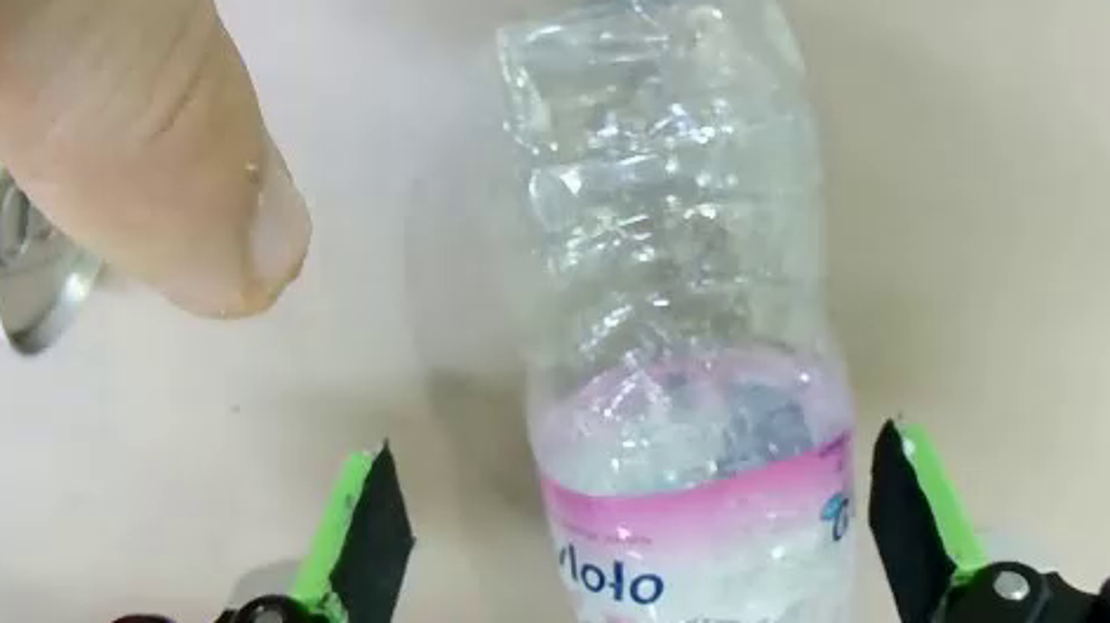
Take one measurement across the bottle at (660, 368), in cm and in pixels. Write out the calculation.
Physical span ~ 5.3 cm
Opposite edges: (526, 380), (840, 353)
Span in pixels = sqrt((840 - 526)**2 + (380 - 353)**2) = 315 px
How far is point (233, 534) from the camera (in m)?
0.177
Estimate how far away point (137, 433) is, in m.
0.168
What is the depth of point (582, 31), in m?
0.126
